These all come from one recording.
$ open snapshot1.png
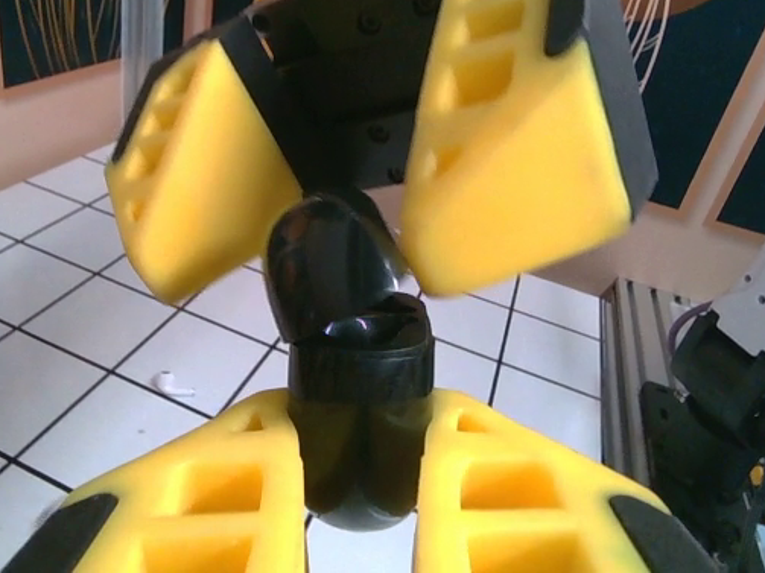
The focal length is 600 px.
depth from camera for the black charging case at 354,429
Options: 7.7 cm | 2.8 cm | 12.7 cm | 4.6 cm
7.7 cm
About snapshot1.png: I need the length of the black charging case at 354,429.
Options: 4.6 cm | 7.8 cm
4.6 cm
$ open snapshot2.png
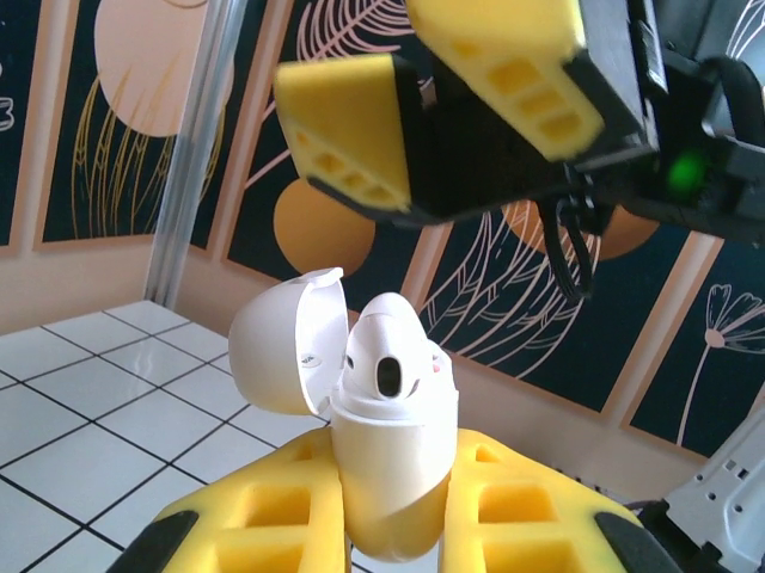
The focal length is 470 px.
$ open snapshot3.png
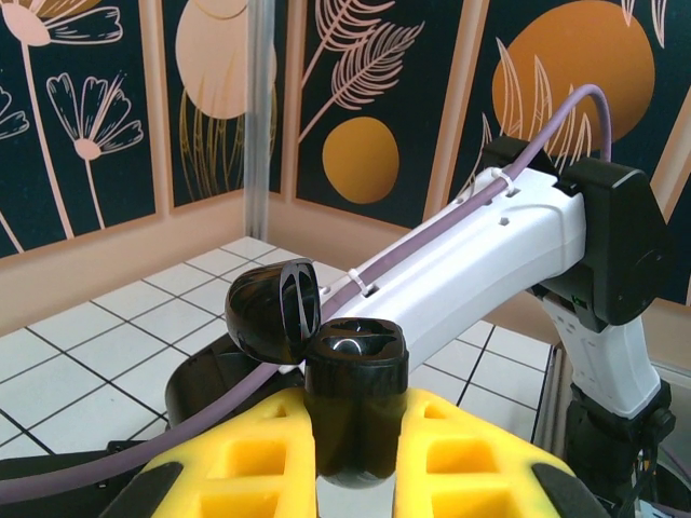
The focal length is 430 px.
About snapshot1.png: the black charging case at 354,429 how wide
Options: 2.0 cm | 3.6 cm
2.0 cm
